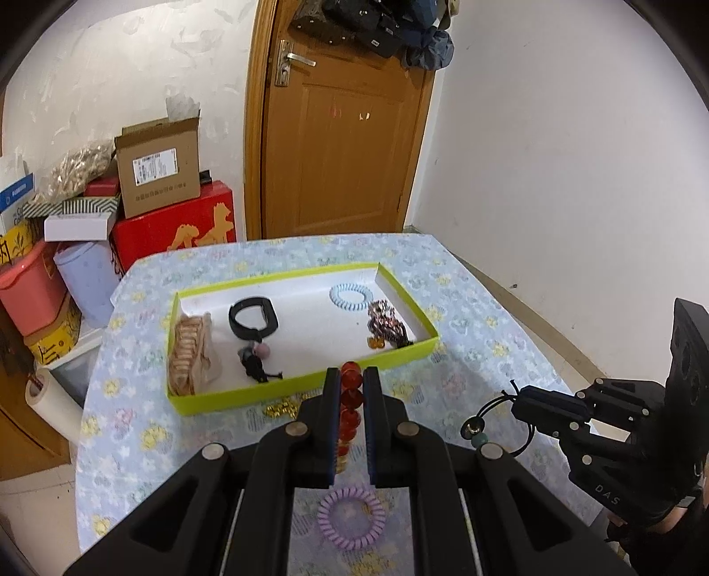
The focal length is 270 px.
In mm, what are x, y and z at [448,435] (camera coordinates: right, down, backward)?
(94, 126, -228)

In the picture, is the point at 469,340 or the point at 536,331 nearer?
the point at 469,340

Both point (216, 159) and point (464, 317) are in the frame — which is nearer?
point (464, 317)

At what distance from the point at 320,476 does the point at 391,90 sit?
133.7cm

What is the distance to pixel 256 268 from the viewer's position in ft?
1.286

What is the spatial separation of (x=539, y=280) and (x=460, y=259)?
1.537 feet

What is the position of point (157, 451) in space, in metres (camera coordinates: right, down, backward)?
(-0.172, 0.131, -0.171)

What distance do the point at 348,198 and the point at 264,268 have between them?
3.004 ft

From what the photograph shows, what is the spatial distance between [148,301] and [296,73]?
0.872 metres

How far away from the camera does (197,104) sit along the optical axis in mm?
504

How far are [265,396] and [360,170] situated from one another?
114.6cm

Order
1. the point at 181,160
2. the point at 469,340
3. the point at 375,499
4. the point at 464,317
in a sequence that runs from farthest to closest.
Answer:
the point at 181,160
the point at 464,317
the point at 469,340
the point at 375,499

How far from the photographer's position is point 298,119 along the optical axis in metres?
0.806

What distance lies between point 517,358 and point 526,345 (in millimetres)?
39

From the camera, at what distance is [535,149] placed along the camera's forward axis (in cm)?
83.6

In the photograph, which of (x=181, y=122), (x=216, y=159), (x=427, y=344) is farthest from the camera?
(x=216, y=159)

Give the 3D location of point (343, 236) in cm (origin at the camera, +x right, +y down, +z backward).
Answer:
(-1.3, -12.6, -49.8)

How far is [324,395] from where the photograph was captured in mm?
98

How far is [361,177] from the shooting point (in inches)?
45.81

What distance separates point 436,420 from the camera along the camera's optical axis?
0.239 metres

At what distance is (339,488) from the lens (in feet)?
0.596

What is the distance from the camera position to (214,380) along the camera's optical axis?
0.239 m

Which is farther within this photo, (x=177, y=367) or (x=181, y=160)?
(x=181, y=160)
